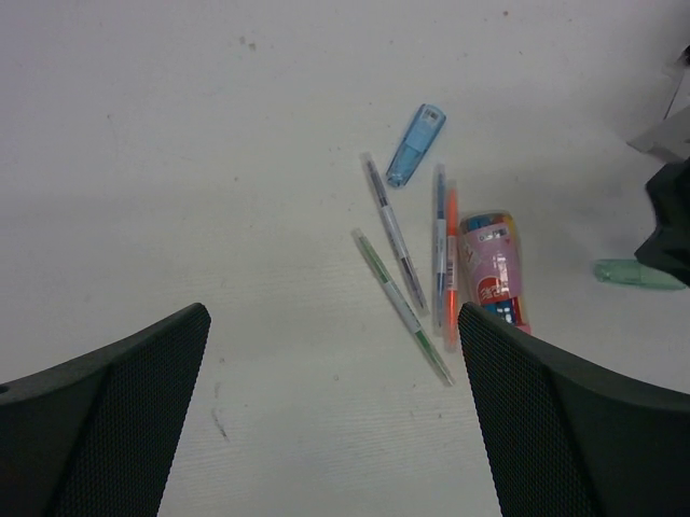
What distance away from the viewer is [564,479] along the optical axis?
0.258 ft

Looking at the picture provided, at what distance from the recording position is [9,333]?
322 mm

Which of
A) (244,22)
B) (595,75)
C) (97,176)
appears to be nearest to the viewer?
(97,176)

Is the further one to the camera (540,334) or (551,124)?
(551,124)

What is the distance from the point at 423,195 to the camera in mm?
381

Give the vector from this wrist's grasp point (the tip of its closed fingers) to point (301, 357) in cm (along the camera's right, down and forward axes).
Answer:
(-3.3, 5.3, 19.4)

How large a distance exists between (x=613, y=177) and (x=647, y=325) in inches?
5.69

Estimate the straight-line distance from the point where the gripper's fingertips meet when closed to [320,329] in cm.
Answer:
20.3

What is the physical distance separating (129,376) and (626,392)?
0.339 feet

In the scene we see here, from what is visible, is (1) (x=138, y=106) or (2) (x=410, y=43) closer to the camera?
(1) (x=138, y=106)

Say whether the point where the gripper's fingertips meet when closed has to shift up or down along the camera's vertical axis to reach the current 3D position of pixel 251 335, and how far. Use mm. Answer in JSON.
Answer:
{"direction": "down", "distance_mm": 35}

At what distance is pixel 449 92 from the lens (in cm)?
40.5

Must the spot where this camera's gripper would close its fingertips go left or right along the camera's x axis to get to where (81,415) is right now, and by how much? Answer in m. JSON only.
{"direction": "left", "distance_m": 0.044}

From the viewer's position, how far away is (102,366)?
9.0 centimetres

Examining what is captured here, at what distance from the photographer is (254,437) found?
0.327 meters

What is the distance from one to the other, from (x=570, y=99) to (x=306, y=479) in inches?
16.94

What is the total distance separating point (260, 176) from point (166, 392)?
27.5cm

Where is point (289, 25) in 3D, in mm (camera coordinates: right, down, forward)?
(-60, -227, 400)

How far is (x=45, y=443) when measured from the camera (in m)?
0.071

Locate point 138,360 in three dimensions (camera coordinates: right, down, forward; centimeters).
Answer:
(-5.2, 2.4, 10.2)

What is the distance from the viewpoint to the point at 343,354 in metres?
0.346

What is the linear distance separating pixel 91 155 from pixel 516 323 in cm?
38.0

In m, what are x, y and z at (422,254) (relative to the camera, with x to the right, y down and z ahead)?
(0.062, -0.006, 0.370)

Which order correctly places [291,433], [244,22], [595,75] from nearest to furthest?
[291,433] → [244,22] → [595,75]

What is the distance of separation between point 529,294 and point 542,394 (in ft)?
1.019

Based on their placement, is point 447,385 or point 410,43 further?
point 410,43

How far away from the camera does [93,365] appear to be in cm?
9.1
